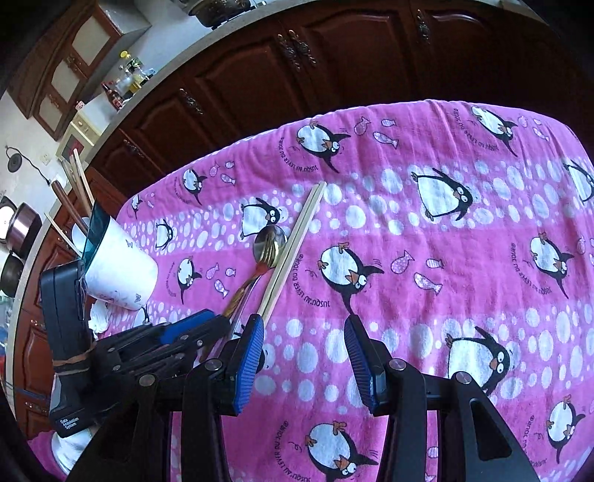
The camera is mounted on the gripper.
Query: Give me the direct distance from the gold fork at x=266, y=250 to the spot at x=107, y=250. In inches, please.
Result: It's about 8.0 inches.
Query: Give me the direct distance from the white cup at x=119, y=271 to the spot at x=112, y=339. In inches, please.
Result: It's about 4.7 inches.
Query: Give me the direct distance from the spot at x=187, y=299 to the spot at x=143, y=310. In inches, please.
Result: It's about 4.2 inches.
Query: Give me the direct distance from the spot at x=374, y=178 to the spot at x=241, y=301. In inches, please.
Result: It's about 6.7 inches.
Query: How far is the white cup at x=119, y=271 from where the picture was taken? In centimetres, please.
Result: Close to 22.9 centimetres.
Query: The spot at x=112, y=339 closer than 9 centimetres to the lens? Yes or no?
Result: No.
